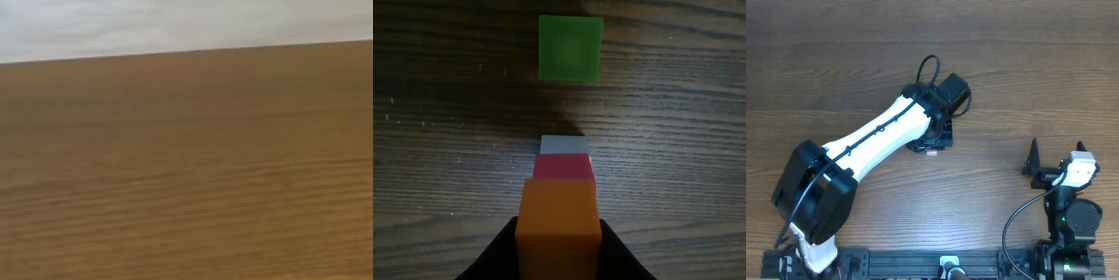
Estimate the camera's range to pixel <341, 134>.
Answer:
I'd say 47.0 cm.
How far away does pixel <77, 3> sit from the point where this was shot?
Answer:
Its depth is about 58.3 cm.
distance from camera to pixel <289, 138>?
Answer:
It's roughly 46.4 cm from the lens.
What's the camera's distance to pixel <353, 214>?
Answer:
Its depth is about 37.7 cm.
Pixel <139, 237> and pixel <232, 159>: how much farther off is the second one?
Answer:
Approximately 8.2 cm.
Let me know the depth of pixel <276, 12>.
Answer:
Close to 62.6 cm.
